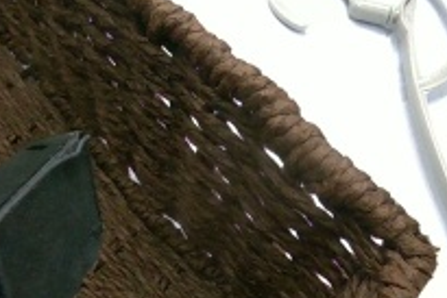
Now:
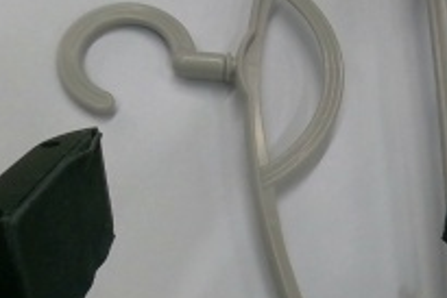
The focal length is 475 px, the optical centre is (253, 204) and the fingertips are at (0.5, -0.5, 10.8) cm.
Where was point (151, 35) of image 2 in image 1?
out of view
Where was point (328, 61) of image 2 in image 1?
out of view
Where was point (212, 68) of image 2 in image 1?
[380, 13]
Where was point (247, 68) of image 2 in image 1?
[405, 17]
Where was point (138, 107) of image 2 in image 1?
[324, 31]
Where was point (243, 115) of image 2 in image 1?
[401, 49]
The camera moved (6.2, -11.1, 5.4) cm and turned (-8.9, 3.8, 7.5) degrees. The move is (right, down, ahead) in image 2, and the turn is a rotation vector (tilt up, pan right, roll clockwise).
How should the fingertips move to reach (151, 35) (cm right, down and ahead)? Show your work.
Match in image 1: out of view, so can't triangulate
Depth by eye ≈ 23.9 cm
Right of the camera = (x - centre x) × depth / focal length = (151 - 253) × 23.9 / 475 = -5.1 cm
Down from the camera = (y - centre y) × depth / focal length = (35 - 204) × 23.9 / 475 = -8.5 cm
Offset = (right, down, depth) - fingertips = (-5.1, -8.5, 23.9) - (0.5, -0.5, 10.8) = (-5.6, -8.0, 13.1) cm
Would closing now pinch that exact spot? no
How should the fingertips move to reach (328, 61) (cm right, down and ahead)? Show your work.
Match in image 1: out of view, so can't triangulate
Depth by eye ≈ 24.9 cm
Right of the camera = (x - centre x) × depth / focal length = (328 - 253) × 24.9 / 475 = 3.9 cm
Down from the camera = (y - centre y) × depth / focal length = (61 - 204) × 24.9 / 475 = -7.5 cm
Offset = (right, down, depth) - fingertips = (3.9, -7.5, 24.9) - (0.5, -0.5, 10.8) = (3.4, -7.0, 14.1) cm
Would closing now pinch that exact spot? no
